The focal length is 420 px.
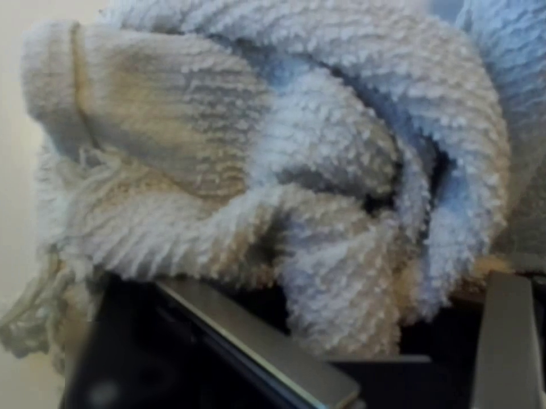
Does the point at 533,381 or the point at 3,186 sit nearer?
the point at 533,381

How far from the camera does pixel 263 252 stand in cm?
10.3

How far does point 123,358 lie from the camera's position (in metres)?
0.085

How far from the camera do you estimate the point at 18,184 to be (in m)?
0.129

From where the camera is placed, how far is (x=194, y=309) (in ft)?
0.304

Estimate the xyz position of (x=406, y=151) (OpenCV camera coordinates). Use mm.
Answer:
(31, -12, 100)

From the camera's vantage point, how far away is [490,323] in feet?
0.307

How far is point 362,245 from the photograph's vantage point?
98 millimetres

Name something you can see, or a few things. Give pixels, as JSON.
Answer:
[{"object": "hem", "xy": [62, 84]}]

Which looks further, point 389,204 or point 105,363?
point 389,204

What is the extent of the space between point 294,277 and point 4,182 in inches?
3.89

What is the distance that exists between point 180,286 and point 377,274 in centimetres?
4.6

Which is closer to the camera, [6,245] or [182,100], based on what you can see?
[182,100]

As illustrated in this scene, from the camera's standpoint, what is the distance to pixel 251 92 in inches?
3.97

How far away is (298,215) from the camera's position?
0.099 m

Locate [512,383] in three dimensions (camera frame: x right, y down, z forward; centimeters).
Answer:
(4.2, 3.2, 7.8)

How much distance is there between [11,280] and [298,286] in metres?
0.090

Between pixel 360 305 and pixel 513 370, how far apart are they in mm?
30
